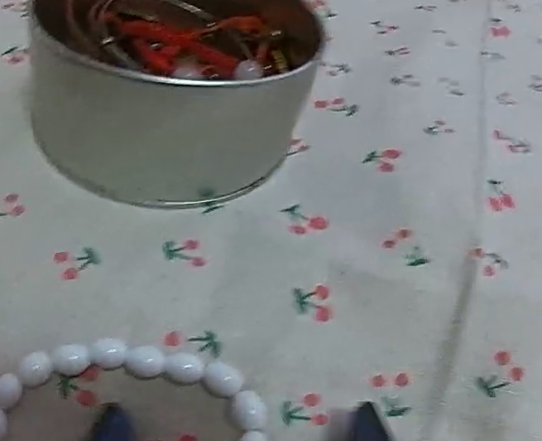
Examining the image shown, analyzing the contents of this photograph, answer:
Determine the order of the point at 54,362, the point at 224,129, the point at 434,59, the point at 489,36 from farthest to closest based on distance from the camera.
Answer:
1. the point at 489,36
2. the point at 434,59
3. the point at 224,129
4. the point at 54,362

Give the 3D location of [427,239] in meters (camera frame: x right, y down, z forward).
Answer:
(0.050, 0.005, 0.158)

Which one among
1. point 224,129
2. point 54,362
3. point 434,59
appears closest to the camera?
point 54,362

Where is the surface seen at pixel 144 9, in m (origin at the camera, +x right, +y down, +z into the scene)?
(-0.048, -0.085, 0.187)

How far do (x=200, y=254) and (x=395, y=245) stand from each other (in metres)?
0.06

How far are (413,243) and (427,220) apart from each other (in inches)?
0.47

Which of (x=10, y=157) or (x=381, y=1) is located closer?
(x=10, y=157)

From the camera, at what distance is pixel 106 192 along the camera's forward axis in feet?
0.51

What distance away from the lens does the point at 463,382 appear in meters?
0.13

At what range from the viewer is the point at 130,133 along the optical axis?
5.44 inches

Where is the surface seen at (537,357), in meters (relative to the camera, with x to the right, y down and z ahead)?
(0.080, 0.038, 0.133)

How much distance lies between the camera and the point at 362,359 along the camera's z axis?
13.2 centimetres

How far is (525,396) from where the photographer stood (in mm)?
125

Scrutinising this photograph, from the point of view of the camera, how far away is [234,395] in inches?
4.82

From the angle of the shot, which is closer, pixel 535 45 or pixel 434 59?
pixel 434 59

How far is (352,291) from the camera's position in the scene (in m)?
0.14

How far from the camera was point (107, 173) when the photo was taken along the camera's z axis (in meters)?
0.15

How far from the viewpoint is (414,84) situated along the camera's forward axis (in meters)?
0.22

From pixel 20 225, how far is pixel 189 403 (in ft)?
0.24

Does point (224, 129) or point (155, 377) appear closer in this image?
point (155, 377)

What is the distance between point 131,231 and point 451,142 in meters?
0.13

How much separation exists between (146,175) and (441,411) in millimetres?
108
